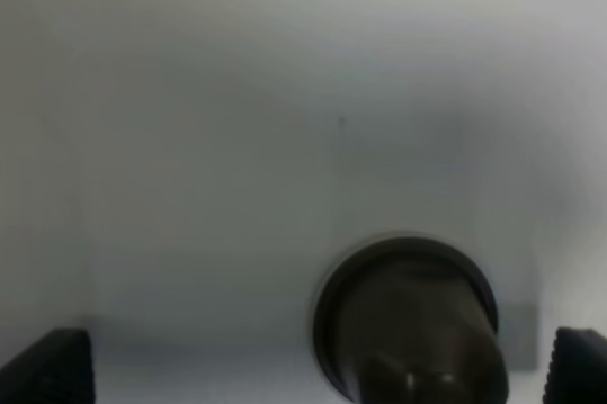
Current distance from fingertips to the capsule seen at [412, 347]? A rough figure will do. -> The fingertips are 1 in from the capsule seen at [412, 347].
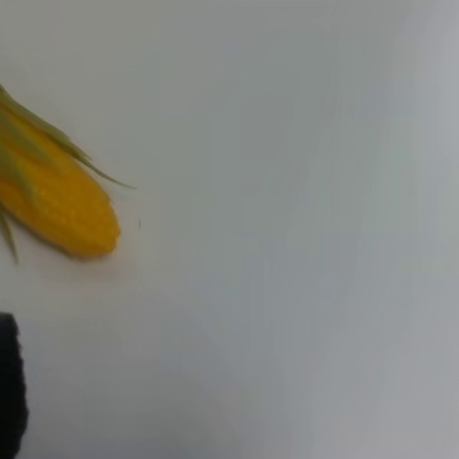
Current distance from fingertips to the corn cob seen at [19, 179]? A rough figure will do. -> The fingertips are 12 in from the corn cob seen at [19, 179].
